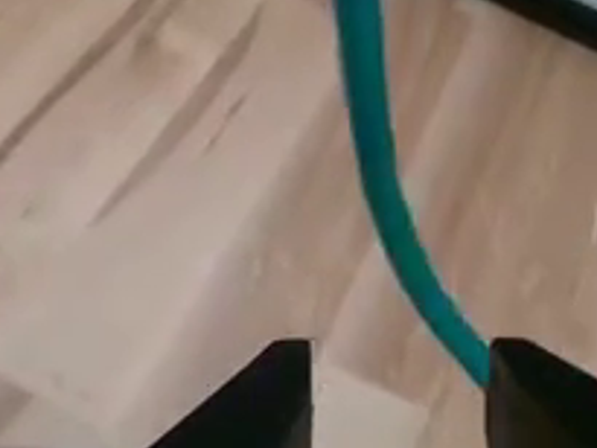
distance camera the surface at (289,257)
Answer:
0.329 m
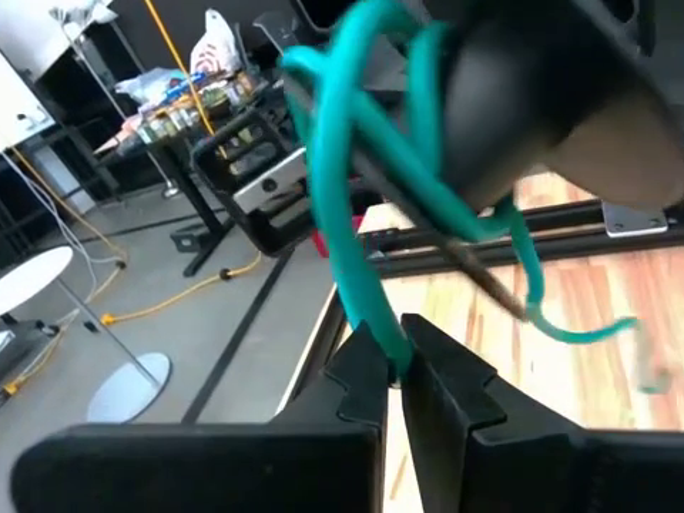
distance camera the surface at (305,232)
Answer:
0.207 m
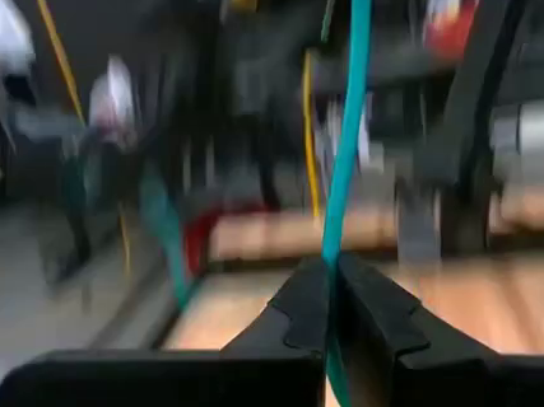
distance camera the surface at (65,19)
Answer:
3.279 m
